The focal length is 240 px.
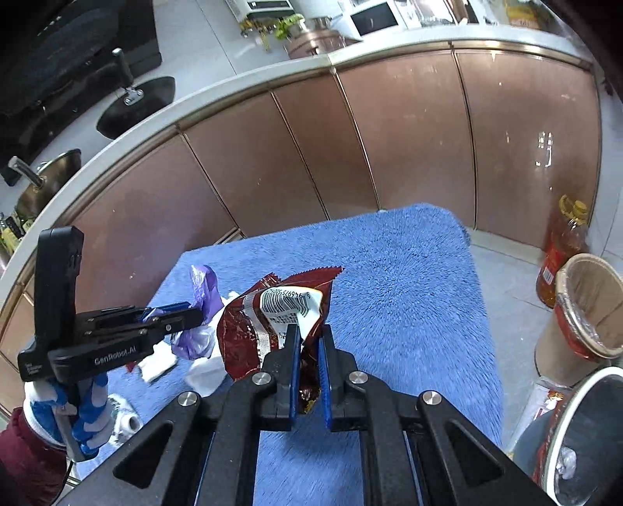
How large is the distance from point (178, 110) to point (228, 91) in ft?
0.471

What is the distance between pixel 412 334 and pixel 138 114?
874 millimetres

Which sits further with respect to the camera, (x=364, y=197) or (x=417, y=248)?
(x=364, y=197)

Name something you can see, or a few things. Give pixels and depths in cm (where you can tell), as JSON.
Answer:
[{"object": "paper-lined waste bin", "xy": [584, 311]}, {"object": "dark red snack wrapper", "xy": [280, 311], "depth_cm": 11.9}, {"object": "round bin", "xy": [576, 447]}, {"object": "mat", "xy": [409, 292], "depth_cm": 22.8}, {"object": "oil bottle", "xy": [564, 253]}, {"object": "purple wrapper", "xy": [202, 288], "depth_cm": 20.0}]

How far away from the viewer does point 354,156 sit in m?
0.845

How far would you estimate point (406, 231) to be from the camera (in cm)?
29.3

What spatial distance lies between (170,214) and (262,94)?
41.9cm

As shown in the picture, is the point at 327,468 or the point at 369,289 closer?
the point at 327,468

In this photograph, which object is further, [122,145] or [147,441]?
[122,145]

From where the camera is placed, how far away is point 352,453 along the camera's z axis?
0.142 m

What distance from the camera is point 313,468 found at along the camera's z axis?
0.142 meters

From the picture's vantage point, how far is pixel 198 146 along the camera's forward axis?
49.2cm

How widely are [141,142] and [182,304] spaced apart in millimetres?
454

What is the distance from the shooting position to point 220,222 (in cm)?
60.0

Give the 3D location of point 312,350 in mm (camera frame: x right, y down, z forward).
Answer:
(2, 36, 105)

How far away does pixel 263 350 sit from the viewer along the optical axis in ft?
0.438

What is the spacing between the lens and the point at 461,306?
190 millimetres

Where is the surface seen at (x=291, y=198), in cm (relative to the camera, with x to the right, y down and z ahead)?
(-5.0, -22.6, 72.5)
